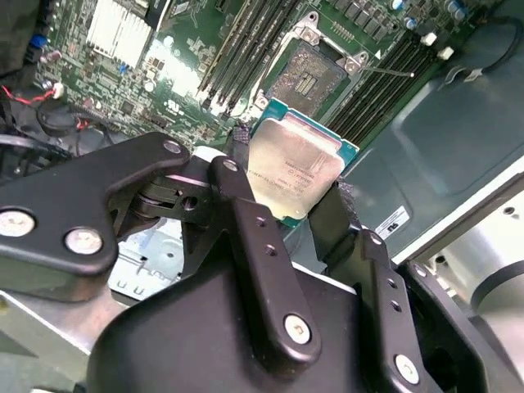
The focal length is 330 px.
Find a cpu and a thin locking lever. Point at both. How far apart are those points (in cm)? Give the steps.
Cpu: pixel (296, 164), depth ≈ 14.2 cm
Thin locking lever: pixel (389, 73), depth ≈ 28.6 cm
Gap in the image plane ≈ 13.6 cm
Depth gap = 28.6 − 14.2 = 14.4 cm
Straight-line distance = √(gap in the image plane² + depth gap²) = √(13.6² + 14.4²) = 19.8 cm
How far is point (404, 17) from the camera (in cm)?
26.3
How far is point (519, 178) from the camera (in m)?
0.176
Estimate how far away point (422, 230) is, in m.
0.216
